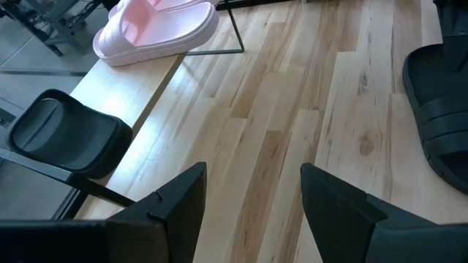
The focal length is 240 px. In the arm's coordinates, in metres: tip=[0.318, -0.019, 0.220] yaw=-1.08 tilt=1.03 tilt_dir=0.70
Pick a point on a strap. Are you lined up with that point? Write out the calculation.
Strap: at (450, 123)
Where the gripper would land if it went straight down: (308, 259)
Error right in the picture ≈ 0.186 m
Error up in the picture ≈ 0.119 m
Picture right, in the arm's axes = (cos(yaw), sin(yaw)) = (cos(-1.08), sin(-1.08)) = (0.471, -0.882)
Picture up, in the arm's axes = (-sin(yaw), cos(yaw)) = (0.882, 0.471)
Move = error right × picture right + error up × picture up = 0.186 × (0.471, -0.882) + 0.119 × (0.882, 0.471) = (0.193, -0.108) m
Target = tip + move = (0.318, -0.019) + (0.193, -0.108) = (0.511, -0.127) m
Distance to move = √(0.193² + (-0.108)²) = 0.221 m
Lined up (within 0.02 m)? 0.221 ≥ 0.02, so no
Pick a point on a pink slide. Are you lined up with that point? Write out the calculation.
Pink slide: at (145, 33)
Where the gripper would land if it went straight down: (308, 259)
Error right in the picture ≈ -0.180 m
Error up in the picture ≈ 0.302 m
Picture right, in the arm's axes = (cos(yaw), sin(yaw)) = (cos(-1.08), sin(-1.08)) = (0.471, -0.882)
Picture up, in the arm's axes = (-sin(yaw), cos(yaw)) = (0.882, 0.471)
Move = error right × picture right + error up × picture up = -0.180 × (0.471, -0.882) + 0.302 × (0.882, 0.471) = (0.182, 0.301) m
Target = tip + move = (0.318, -0.019) + (0.182, 0.301) = (0.500, 0.282) m
Distance to move = √(0.182² + 0.301²) = 0.352 m
Lined up (within 0.02 m)? 0.352 ≥ 0.02, so no
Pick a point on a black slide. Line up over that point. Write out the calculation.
Black slide: at (436, 66)
Where the gripper would land if it went straight down: (308, 259)
Error right in the picture ≈ 0.222 m
Error up in the picture ≈ 0.224 m
Picture right, in the arm's axes = (cos(yaw), sin(yaw)) = (cos(-1.08), sin(-1.08)) = (0.471, -0.882)
Picture up, in the arm's axes = (-sin(yaw), cos(yaw)) = (0.882, 0.471)
Move = error right × picture right + error up × picture up = 0.222 × (0.471, -0.882) + 0.224 × (0.882, 0.471) = (0.302, -0.090) m
Target = tip + move = (0.318, -0.019) + (0.302, -0.090) = (0.620, -0.109) m
Distance to move = √(0.302² + (-0.090)²) = 0.315 m
Already lined up (within 0.02 m)? 0.315 ≥ 0.02, so no
